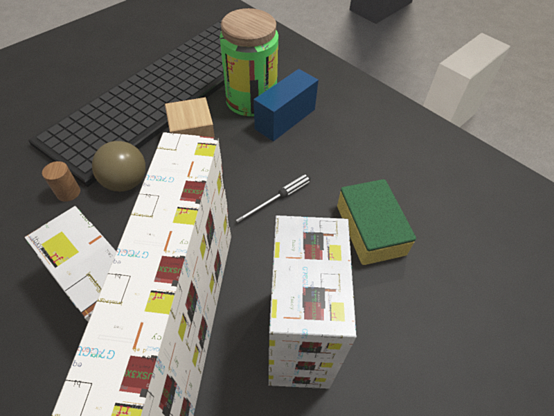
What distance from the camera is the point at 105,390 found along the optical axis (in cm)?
25.5

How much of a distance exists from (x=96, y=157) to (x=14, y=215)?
0.448 ft

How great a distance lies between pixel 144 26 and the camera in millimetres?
808

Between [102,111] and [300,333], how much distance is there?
1.652 feet

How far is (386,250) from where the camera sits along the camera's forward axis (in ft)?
1.603

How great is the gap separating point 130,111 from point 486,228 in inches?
21.23

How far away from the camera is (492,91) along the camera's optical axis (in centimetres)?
216.9

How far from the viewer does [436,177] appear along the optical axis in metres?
0.595

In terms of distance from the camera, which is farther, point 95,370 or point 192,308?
point 192,308

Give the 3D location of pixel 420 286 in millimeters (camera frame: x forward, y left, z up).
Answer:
(492, -170, -94)

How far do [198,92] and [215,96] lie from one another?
0.097 ft

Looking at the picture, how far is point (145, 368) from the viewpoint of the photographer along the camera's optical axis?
0.263 metres

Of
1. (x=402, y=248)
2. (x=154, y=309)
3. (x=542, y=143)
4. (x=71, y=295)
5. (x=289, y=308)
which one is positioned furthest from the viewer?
(x=542, y=143)

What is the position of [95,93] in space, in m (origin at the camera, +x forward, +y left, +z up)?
(0.686, 0.301, 0.189)

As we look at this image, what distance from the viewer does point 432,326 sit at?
18.25 inches

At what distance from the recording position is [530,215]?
55.8cm

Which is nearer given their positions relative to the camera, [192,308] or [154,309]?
[154,309]
